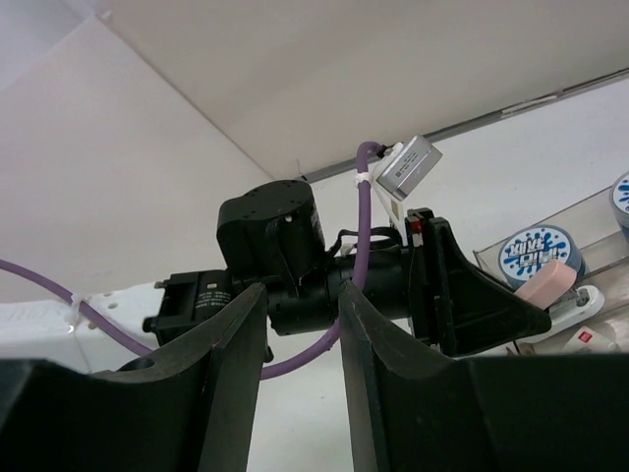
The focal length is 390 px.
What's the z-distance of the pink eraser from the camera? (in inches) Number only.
10.7
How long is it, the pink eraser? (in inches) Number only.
1.4
